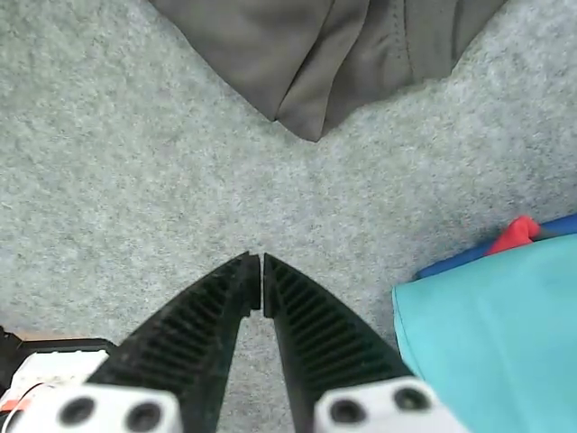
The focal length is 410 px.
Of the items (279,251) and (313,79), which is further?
(279,251)

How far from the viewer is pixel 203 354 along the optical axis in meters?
0.090

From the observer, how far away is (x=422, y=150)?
19.8cm

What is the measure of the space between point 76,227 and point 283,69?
13.8cm

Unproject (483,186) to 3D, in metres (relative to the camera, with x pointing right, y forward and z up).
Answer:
(0.100, 0.206, 0.013)

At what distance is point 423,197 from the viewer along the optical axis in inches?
8.21

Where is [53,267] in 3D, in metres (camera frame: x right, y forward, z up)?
(-0.130, 0.233, -0.031)

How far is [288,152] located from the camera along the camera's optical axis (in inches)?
7.86

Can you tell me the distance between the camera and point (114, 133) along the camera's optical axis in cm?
19.8

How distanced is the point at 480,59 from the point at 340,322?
0.143 metres

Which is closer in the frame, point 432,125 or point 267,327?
point 432,125

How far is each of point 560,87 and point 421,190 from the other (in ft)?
0.245

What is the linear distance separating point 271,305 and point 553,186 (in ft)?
0.546

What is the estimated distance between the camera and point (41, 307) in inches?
9.69

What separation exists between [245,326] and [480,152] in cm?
16.1

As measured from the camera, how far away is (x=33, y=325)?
25.3cm

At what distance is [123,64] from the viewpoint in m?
0.184

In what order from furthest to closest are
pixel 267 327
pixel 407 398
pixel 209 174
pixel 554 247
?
pixel 267 327
pixel 209 174
pixel 554 247
pixel 407 398

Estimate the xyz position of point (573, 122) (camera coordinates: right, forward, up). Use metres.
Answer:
(0.135, 0.191, 0.042)

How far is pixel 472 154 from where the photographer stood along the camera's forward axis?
198 millimetres

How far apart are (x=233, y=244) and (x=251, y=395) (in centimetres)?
11.8

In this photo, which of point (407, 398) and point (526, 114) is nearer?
point (407, 398)

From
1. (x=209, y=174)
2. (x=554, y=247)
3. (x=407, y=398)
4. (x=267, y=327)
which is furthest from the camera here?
(x=267, y=327)
